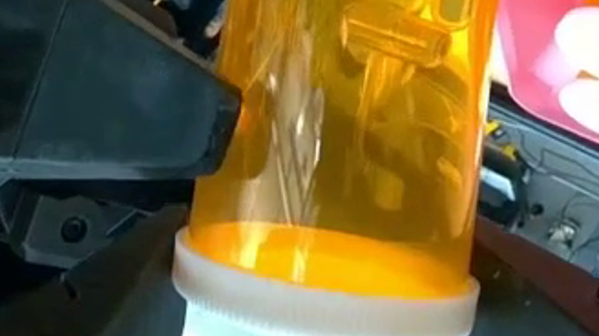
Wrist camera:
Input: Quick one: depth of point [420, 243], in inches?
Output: 3.2 in
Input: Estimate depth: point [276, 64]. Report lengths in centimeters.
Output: 8.4 cm
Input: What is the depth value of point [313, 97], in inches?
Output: 3.2 in
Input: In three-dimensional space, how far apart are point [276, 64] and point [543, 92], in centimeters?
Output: 33.5 cm
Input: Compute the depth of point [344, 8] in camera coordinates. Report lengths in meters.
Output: 0.082 m
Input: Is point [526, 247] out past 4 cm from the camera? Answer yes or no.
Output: yes
